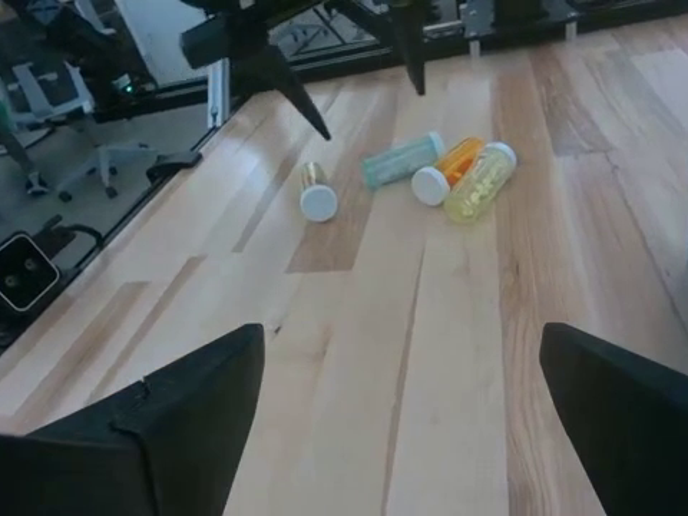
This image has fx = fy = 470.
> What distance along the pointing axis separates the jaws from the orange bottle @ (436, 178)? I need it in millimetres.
213
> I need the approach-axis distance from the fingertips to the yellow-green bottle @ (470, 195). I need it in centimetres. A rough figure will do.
21
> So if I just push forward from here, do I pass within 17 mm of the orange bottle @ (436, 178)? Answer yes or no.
no
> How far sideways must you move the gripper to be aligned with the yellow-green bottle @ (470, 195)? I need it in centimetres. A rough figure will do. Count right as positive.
6
